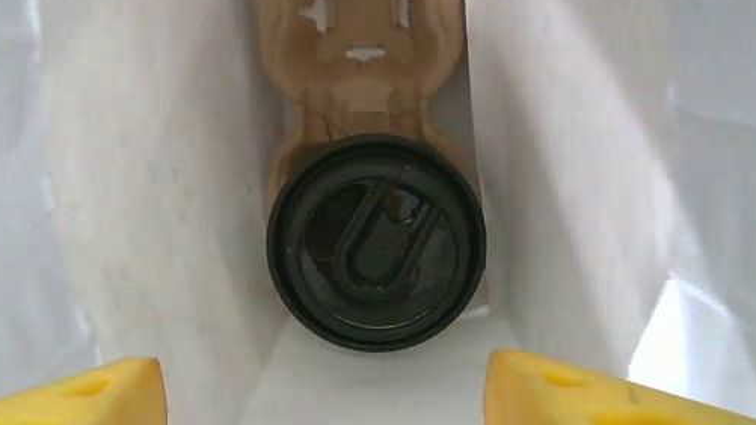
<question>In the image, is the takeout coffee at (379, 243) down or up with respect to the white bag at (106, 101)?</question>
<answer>Down</answer>
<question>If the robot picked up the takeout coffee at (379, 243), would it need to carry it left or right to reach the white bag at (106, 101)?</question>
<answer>Left</answer>
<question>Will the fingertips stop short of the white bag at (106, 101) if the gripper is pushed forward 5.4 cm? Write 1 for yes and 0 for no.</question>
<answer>1</answer>
